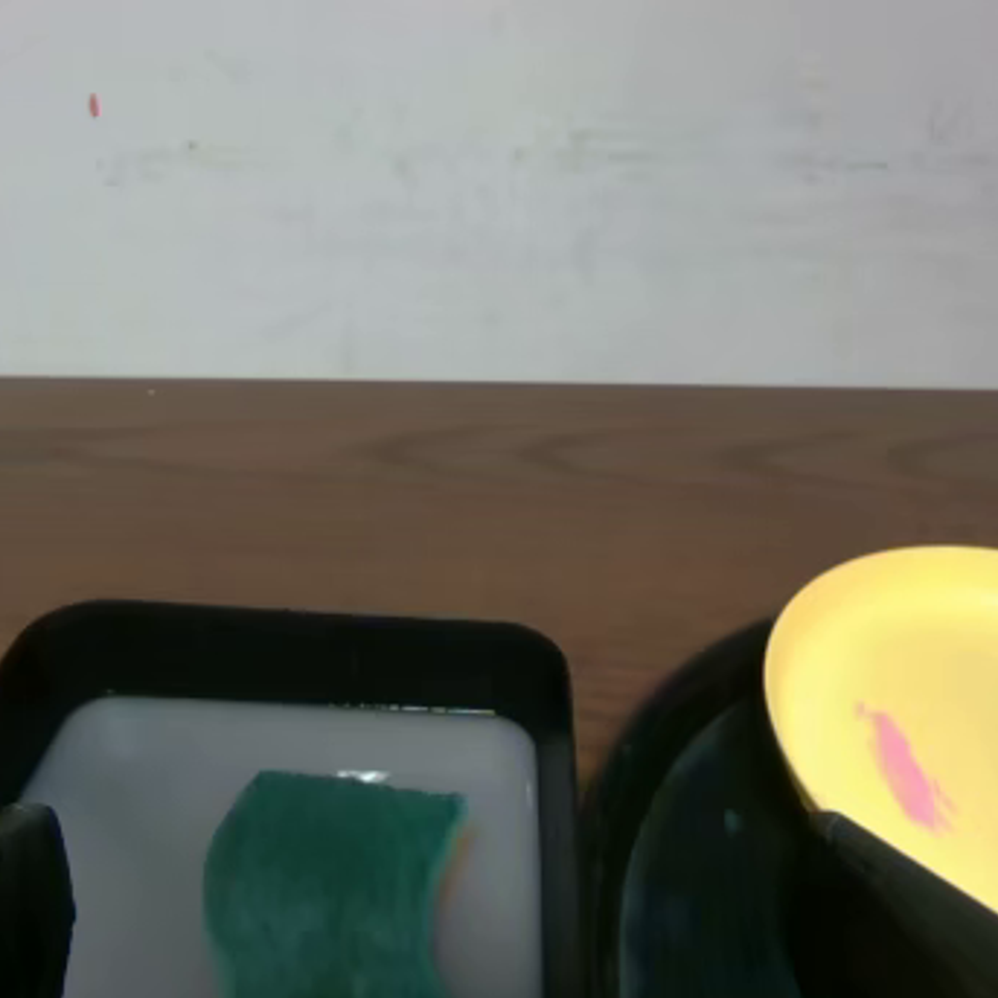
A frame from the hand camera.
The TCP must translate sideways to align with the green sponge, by three centimetres to the left.
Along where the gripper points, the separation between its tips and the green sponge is twelve centimetres.
